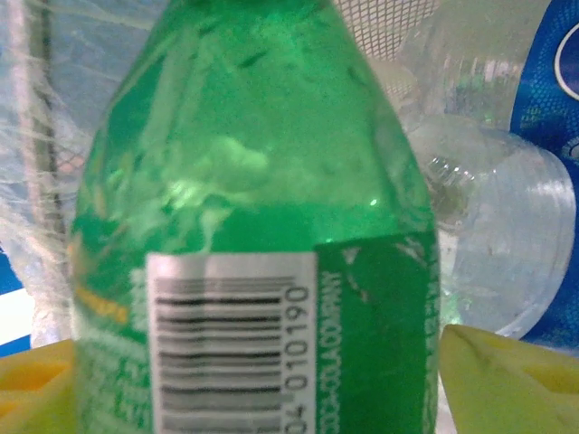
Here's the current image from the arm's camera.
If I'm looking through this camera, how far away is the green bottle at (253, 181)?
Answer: 6cm.
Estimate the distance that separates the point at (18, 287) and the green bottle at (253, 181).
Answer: 44cm.
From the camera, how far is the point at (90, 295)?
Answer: 6cm.
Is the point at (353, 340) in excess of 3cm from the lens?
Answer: Yes.
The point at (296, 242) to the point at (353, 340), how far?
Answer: 2cm.
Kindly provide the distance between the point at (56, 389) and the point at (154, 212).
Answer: 4cm.
